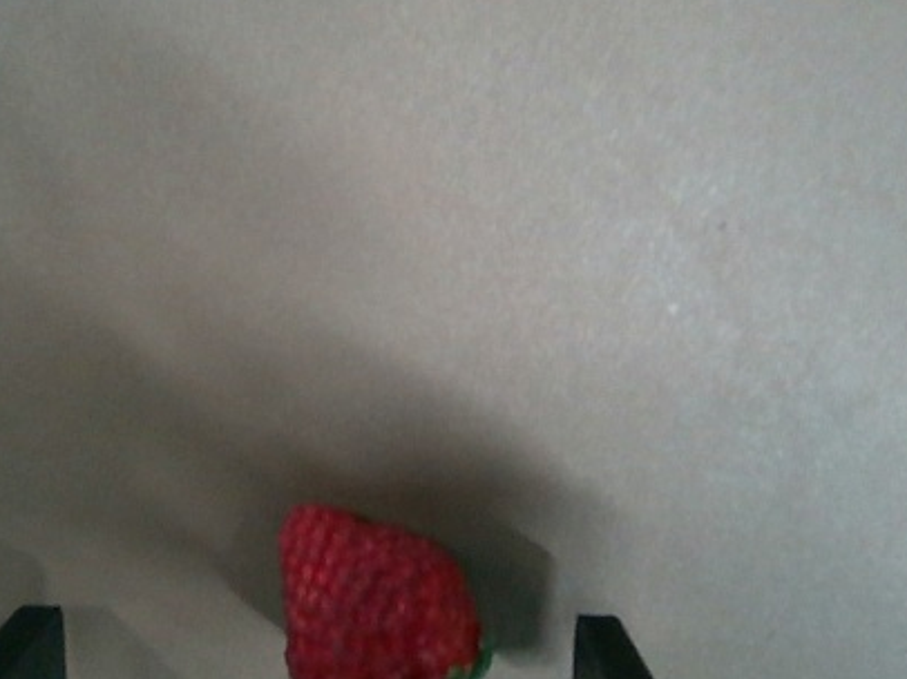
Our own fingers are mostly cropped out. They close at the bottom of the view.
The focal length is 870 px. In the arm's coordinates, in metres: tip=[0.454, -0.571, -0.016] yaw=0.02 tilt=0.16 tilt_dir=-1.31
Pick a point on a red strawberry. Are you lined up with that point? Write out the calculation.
Red strawberry: at (385, 633)
Spot straight below the gripper: (321, 662)
Gap right in the image ≈ 0.011 m
Gap up in the image ≈ 0.025 m
Image right, in the arm's axes = (cos(yaw), sin(yaw)) = (cos(0.02), sin(0.02)) = (1.000, 0.020)
Image up, in the arm's axes = (-sin(yaw), cos(yaw)) = (-0.020, 1.000)
Move = gap right · image right + gap up · image up = 0.011 · (1.000, 0.020) + 0.025 · (-0.020, 1.000) = (0.010, 0.025) m
Goal = tip + move = (0.454, -0.571) + (0.010, 0.025) = (0.464, -0.546) m
Length of the move = √(0.010² + 0.025²) = 0.027 m
Lined up (within 0.02 m)? 0.027 ≥ 0.02, so no
